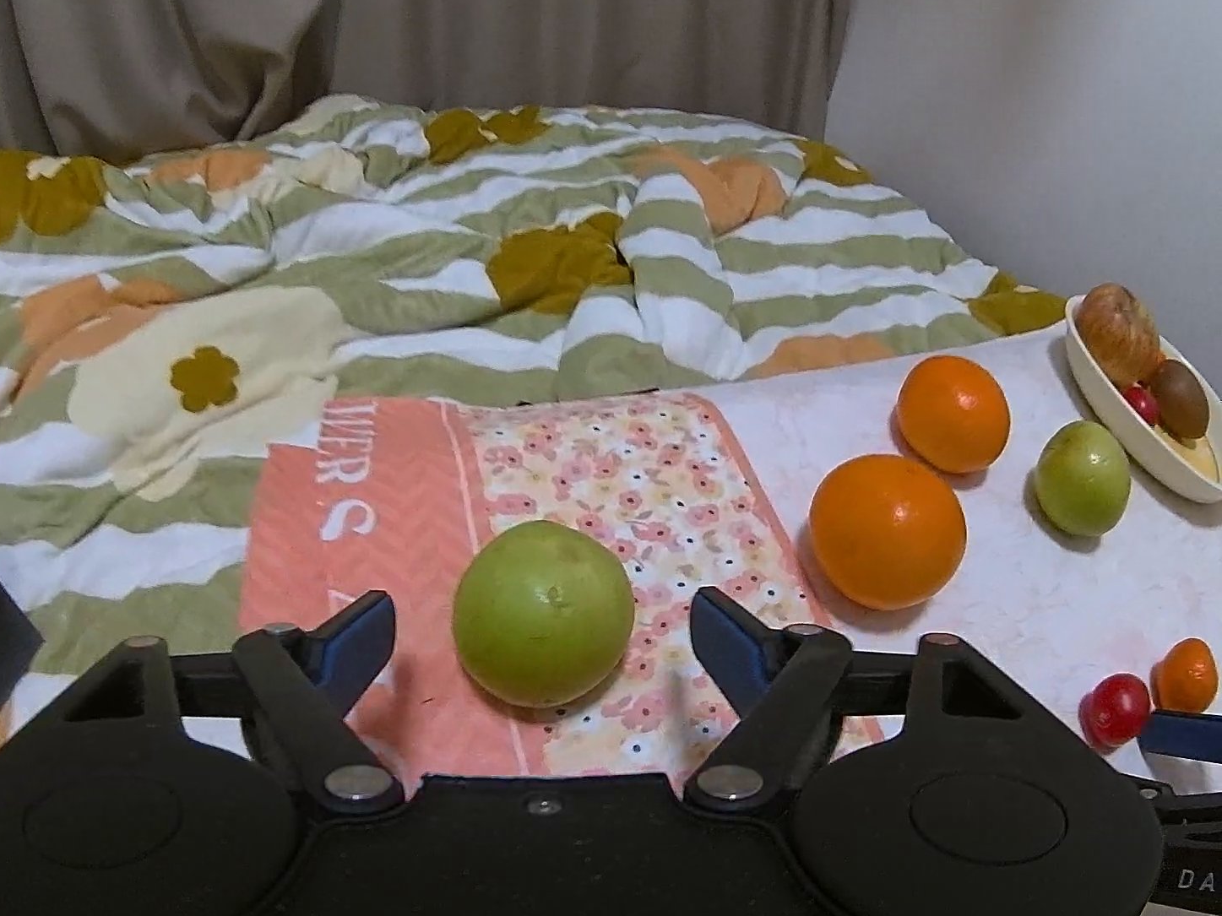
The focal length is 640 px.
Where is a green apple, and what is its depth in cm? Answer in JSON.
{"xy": [545, 614], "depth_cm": 16.0}
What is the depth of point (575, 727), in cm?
17.7
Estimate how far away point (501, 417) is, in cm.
27.4
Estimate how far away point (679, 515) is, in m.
0.232
